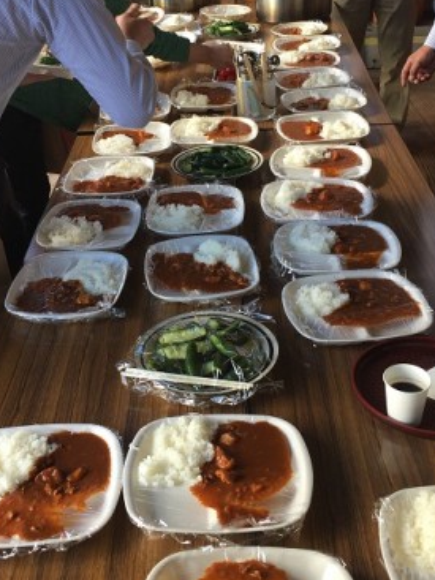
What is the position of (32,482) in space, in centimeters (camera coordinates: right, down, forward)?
(-32, 33, 126)

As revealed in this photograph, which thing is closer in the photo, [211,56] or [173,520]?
[173,520]

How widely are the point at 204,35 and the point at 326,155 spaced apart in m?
1.55

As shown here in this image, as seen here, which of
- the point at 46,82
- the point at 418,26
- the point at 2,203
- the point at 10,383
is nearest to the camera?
the point at 10,383

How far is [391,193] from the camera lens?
2.23 meters

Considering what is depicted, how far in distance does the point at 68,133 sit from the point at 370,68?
342cm

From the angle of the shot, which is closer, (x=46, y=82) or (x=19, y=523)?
(x=19, y=523)

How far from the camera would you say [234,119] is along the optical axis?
2763 mm

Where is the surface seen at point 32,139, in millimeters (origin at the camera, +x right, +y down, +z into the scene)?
(-794, -644, 3026)

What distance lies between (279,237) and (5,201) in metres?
1.00

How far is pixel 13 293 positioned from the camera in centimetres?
176

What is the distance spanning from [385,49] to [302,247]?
339 centimetres

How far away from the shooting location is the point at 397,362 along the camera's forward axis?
5.11 feet

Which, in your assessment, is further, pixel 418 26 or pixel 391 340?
pixel 418 26

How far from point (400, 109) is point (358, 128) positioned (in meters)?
2.43

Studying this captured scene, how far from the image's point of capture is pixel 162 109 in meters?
2.89

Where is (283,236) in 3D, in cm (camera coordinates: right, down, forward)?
(18, -15, 195)

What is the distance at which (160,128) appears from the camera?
2700 millimetres

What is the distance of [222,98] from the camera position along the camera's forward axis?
2.98 meters

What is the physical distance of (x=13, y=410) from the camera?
1452 mm

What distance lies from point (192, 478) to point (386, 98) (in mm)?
4071

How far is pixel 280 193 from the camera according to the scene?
2150mm

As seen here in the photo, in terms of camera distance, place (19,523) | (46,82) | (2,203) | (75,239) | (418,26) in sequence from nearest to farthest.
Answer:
(19,523) → (75,239) → (2,203) → (46,82) → (418,26)
